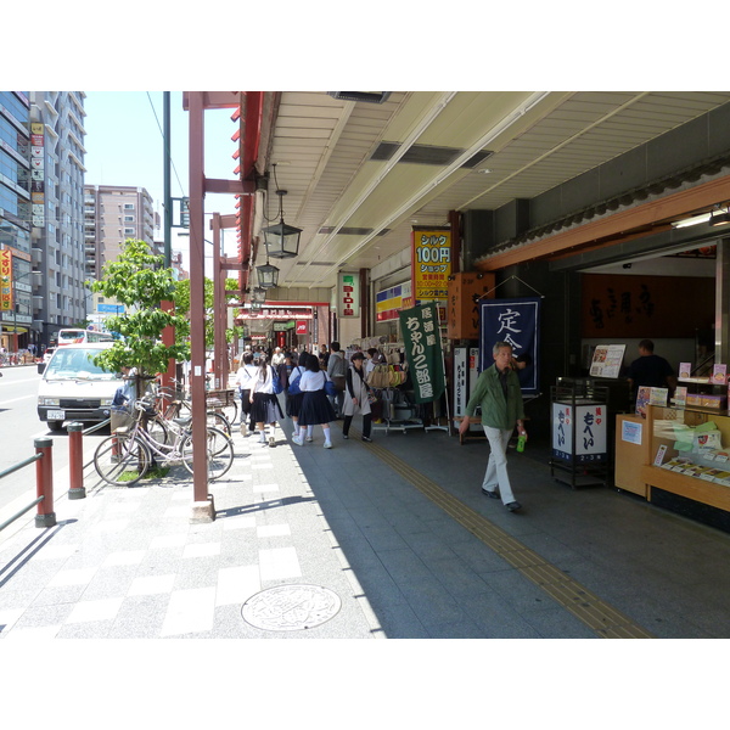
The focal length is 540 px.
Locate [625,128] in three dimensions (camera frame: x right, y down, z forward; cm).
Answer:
(300, -272, 616)

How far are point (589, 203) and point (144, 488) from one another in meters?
7.36

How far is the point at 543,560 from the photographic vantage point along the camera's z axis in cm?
466

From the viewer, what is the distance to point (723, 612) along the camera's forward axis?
12.3ft

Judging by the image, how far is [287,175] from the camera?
794cm

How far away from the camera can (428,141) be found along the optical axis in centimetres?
645

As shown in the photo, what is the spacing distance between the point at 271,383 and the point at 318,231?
3.84m

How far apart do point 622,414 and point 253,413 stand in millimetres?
6361

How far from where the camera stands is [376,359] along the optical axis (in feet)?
39.9

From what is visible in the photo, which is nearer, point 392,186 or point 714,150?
point 714,150

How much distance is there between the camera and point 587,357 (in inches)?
399

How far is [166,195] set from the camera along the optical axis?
11.8 meters

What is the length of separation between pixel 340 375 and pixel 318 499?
6.00 metres

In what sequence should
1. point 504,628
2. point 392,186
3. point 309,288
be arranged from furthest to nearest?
point 309,288 → point 392,186 → point 504,628

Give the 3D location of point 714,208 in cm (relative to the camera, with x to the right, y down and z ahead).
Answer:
(350, -157, 538)

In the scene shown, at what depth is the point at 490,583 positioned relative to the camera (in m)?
4.23

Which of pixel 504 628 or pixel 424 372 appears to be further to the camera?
pixel 424 372

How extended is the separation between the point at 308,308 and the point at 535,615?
25178mm

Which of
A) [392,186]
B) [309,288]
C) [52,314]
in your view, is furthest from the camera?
[52,314]

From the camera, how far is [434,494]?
6.64m

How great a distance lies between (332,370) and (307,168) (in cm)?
541

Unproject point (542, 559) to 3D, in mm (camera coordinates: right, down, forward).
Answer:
(1545, 1694, 4688)

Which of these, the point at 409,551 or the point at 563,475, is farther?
the point at 563,475
